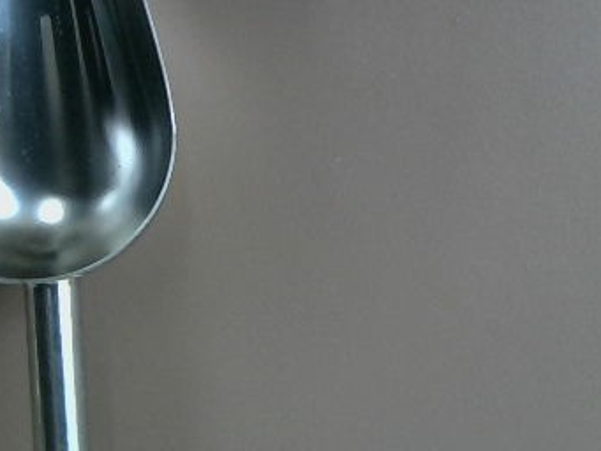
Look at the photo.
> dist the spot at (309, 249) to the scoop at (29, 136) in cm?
11.4 cm
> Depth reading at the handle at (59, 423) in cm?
29.9 cm
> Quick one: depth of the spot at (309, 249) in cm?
32.5 cm
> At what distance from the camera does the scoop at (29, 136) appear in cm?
29.1 cm
